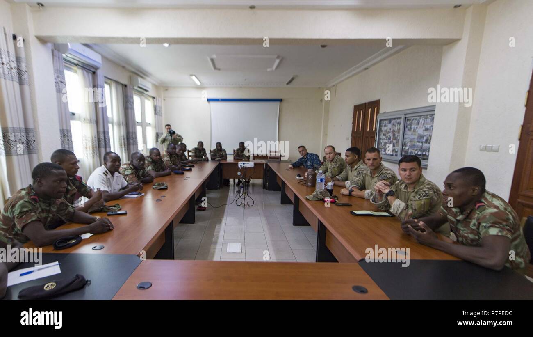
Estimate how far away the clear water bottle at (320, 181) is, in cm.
277.1
